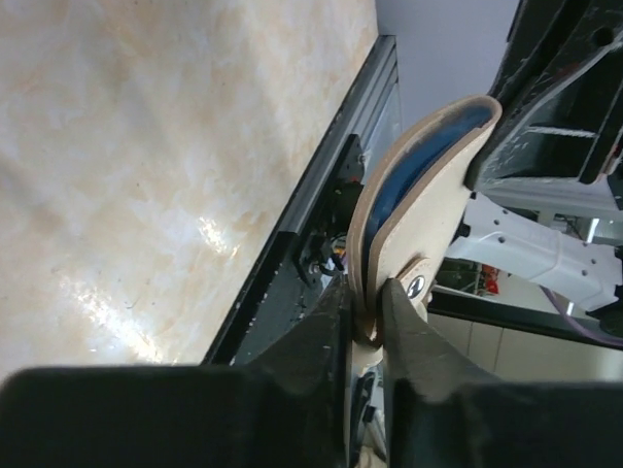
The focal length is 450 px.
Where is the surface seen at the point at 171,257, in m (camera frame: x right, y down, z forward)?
(-0.087, 0.015, 0.294)

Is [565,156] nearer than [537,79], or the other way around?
[537,79]

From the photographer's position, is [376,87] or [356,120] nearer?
[356,120]

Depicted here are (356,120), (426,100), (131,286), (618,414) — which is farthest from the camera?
(426,100)

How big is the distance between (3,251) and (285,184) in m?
0.254

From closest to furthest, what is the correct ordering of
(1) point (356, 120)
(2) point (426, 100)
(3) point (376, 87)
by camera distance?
(1) point (356, 120), (3) point (376, 87), (2) point (426, 100)

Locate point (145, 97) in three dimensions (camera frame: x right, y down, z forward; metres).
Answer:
(-0.089, -0.074, 0.253)

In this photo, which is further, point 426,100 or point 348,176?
point 426,100

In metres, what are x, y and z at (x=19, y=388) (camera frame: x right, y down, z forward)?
(-0.021, 0.011, 0.035)

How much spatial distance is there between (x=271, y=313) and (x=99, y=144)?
244 millimetres

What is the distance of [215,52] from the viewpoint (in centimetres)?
30.0

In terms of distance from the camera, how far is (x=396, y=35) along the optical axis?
0.658m

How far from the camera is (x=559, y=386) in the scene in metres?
0.030

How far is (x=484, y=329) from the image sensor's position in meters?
4.505

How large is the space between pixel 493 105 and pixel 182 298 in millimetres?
238

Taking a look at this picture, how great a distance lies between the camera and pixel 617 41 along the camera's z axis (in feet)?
0.536

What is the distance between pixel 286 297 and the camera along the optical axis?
1.493 feet

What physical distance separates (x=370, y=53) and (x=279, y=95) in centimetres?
30.9

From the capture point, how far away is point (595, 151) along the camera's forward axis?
0.195m

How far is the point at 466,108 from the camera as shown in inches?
5.61

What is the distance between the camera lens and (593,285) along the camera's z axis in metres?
0.436

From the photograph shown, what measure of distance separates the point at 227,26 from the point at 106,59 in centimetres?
10.4

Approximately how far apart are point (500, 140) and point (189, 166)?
20.0cm
